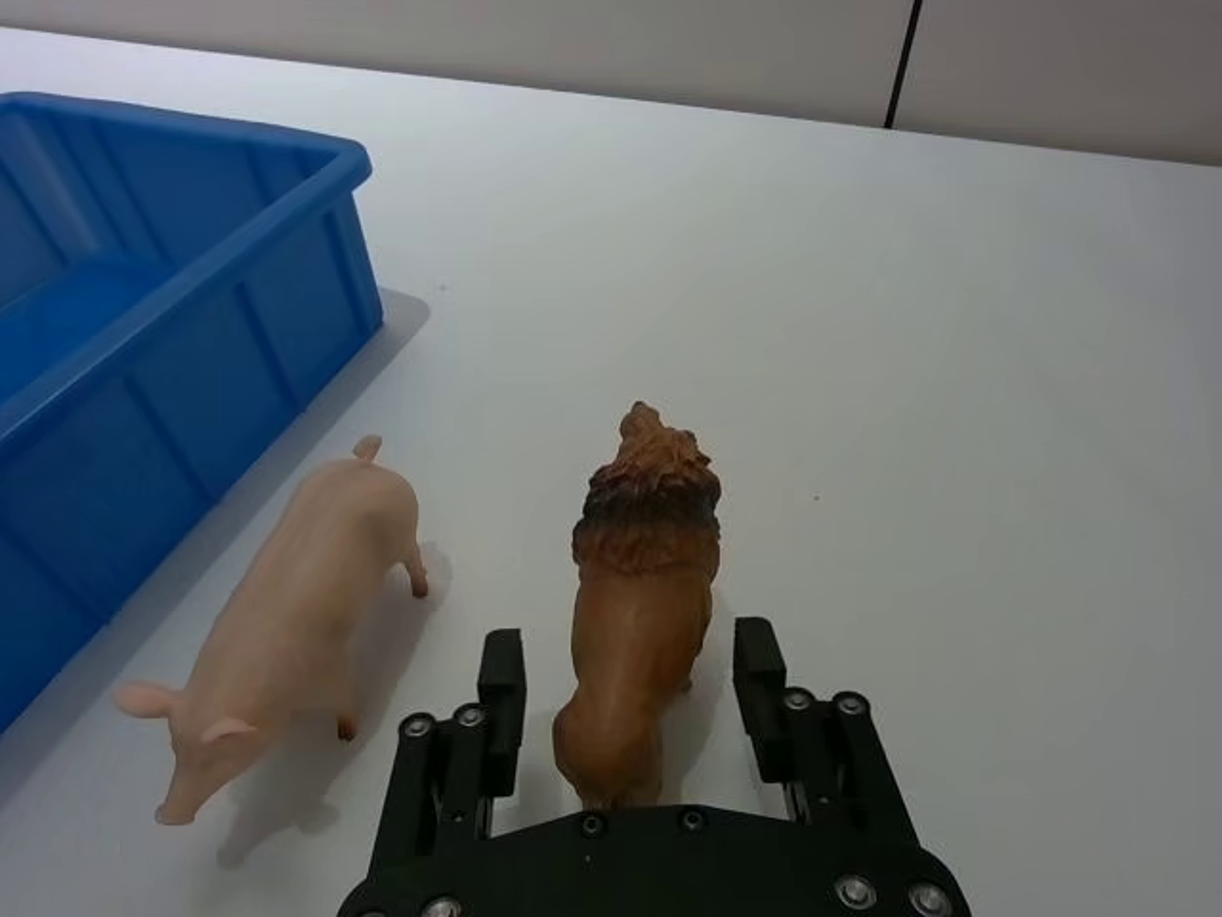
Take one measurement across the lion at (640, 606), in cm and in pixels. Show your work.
Physical size ≈ 3.0 cm
Edges: (575, 600), (711, 614)
Apparent size = √((711 - 575)² + (614 - 600)²) = 137 px
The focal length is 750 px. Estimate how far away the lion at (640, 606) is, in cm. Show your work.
Depth = focal length · physical size / apparent size = 750 · 3.0 / 137 = 16.4 cm
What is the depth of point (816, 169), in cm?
38.6
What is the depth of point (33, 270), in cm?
32.3
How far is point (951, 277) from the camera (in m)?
0.318
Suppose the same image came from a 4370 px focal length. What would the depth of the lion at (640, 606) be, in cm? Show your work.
Depth = focal length · physical size / apparent size = 4370 · 3.0 / 137 = 95.7 cm
